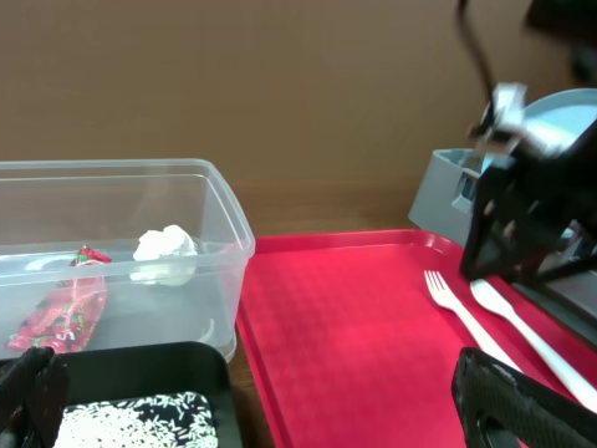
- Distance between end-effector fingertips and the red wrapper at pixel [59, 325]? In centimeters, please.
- 20.5 centimeters
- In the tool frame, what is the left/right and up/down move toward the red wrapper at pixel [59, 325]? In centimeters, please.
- left by 12.7 centimeters / down by 9.6 centimeters
